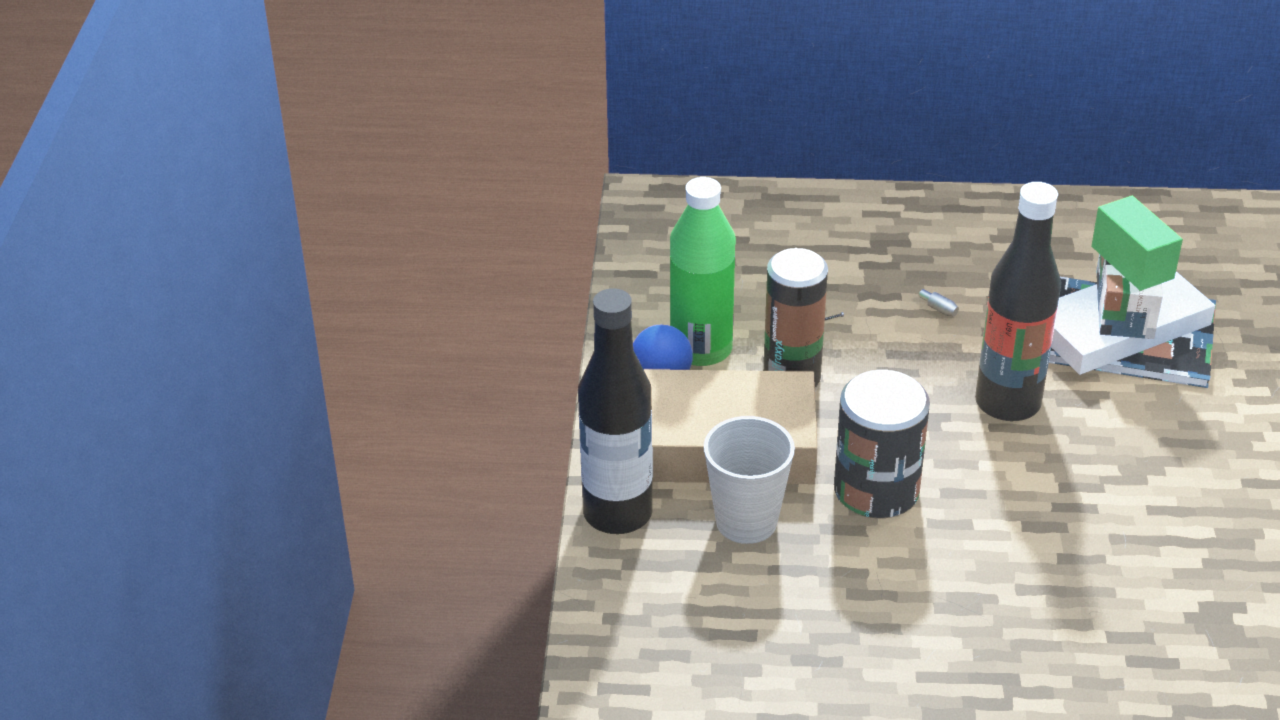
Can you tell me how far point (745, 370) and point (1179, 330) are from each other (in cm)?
40.5

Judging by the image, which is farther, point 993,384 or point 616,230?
point 616,230

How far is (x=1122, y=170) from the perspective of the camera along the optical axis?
88.61 inches

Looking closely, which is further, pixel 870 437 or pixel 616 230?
pixel 616 230

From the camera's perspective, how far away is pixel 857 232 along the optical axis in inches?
78.75

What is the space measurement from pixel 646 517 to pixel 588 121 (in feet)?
5.689

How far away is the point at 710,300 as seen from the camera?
179.9 centimetres

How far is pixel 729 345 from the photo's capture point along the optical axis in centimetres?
185.3

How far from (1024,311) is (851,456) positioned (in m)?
0.200

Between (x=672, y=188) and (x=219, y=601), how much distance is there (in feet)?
2.026

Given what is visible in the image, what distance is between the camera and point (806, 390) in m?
1.756

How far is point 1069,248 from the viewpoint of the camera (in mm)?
1977

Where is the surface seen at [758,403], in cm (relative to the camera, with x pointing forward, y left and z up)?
(174.4, -10.4, -3.8)

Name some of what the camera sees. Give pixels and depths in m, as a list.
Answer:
- bottle [615, 423]: 1.603 m

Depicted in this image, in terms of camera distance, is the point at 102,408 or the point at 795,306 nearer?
the point at 102,408

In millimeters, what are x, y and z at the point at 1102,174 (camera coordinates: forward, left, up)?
(2256, -523, 210)

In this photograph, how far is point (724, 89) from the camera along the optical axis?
2211mm

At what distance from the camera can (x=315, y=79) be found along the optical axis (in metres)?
3.446
